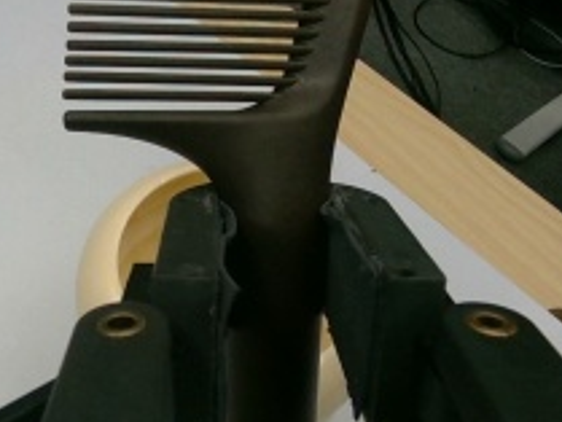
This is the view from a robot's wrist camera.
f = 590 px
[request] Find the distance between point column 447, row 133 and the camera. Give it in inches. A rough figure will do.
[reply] 17 in, roughly.
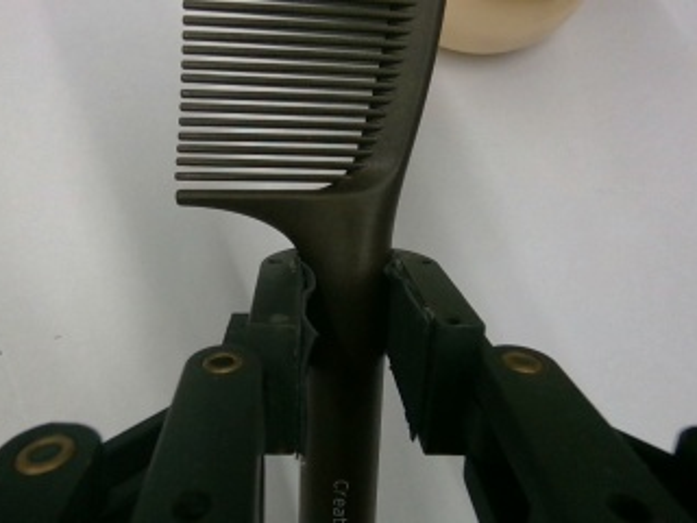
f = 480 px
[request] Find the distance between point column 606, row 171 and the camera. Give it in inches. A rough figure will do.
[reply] 8 in, roughly.
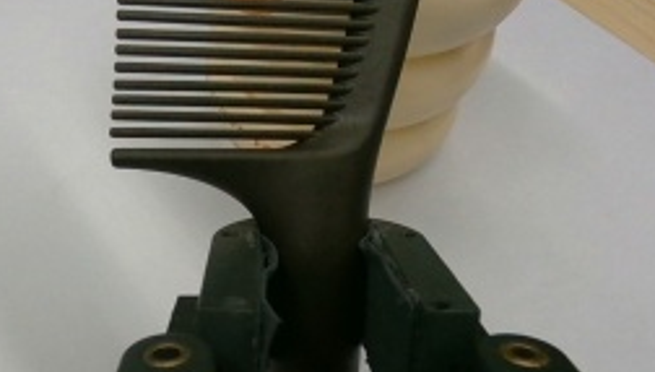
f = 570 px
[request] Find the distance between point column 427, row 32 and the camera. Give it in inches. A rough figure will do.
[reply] 6 in, roughly.
